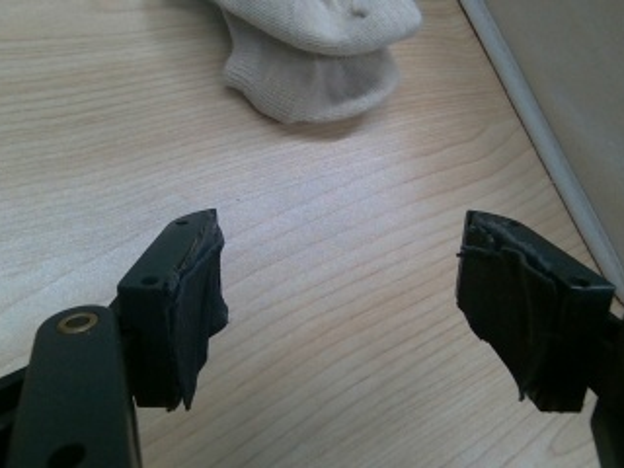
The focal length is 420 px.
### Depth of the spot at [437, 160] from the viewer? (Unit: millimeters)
187 mm

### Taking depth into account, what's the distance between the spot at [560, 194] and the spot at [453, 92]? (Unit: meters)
0.069 m

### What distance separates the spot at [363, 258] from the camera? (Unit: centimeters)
16.2 cm

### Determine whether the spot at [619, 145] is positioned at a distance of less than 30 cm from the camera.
yes

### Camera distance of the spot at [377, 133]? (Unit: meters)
0.181 m

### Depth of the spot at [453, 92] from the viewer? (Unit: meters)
0.202 m

